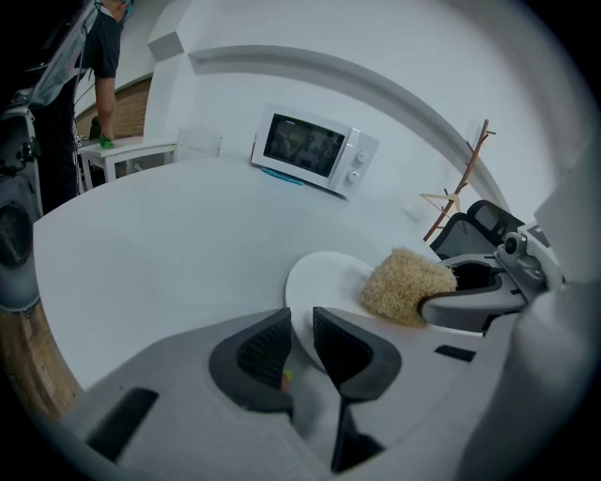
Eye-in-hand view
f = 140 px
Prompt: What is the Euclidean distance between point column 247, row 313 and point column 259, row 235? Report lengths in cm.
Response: 10.6 cm

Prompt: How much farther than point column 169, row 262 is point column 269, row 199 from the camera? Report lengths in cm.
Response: 19.1 cm

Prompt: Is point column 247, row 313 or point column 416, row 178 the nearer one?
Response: point column 247, row 313

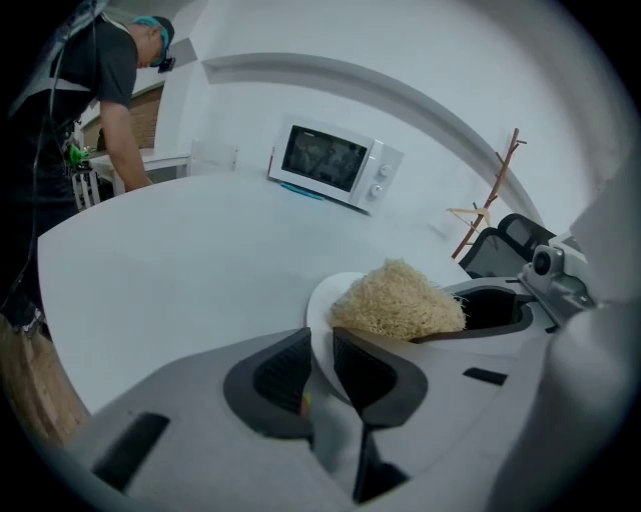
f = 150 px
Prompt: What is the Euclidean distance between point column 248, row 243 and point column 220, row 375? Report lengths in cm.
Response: 16.2 cm

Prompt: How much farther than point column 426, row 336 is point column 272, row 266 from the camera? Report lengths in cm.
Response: 8.8 cm

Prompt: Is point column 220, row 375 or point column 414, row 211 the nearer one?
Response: point column 220, row 375

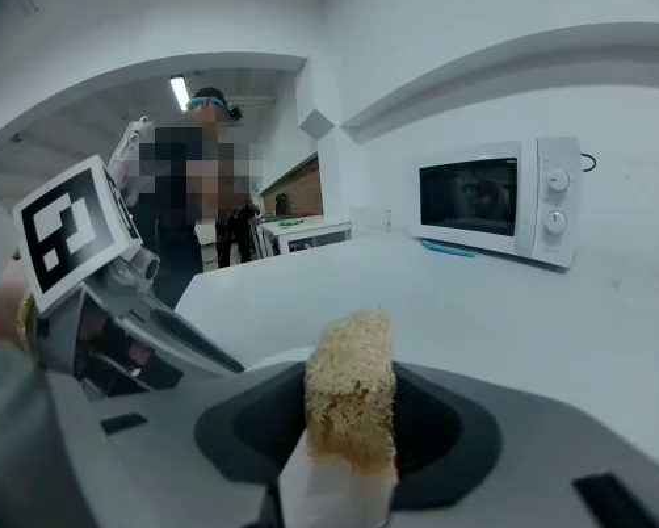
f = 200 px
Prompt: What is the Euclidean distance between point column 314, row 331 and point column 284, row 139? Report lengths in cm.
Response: 322.9 cm

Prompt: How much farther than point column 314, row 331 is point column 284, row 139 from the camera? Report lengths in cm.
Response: 248.0 cm

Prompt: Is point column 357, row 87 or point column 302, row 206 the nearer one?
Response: point column 357, row 87

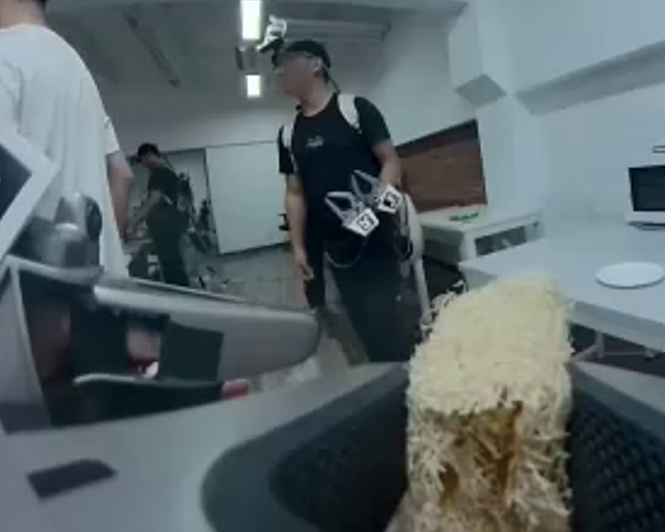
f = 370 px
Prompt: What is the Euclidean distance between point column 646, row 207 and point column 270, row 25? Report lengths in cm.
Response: 383.8 cm

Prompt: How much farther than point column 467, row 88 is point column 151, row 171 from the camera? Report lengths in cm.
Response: 175.6 cm

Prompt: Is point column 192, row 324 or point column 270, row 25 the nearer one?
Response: point column 192, row 324

